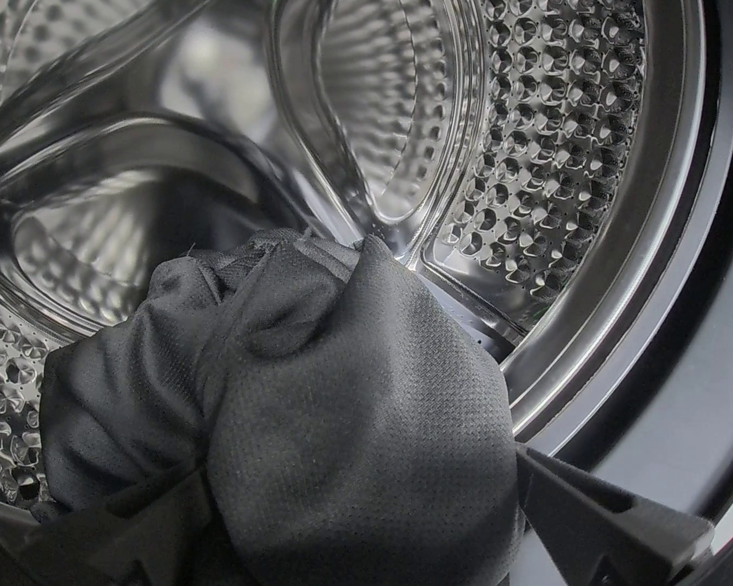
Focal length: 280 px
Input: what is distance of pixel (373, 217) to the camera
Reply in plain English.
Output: Depth: 28.4cm.
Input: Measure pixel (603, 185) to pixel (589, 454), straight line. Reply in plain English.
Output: Close to 19.6cm.
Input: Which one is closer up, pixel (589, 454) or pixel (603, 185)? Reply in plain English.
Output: Pixel (589, 454) is in front.
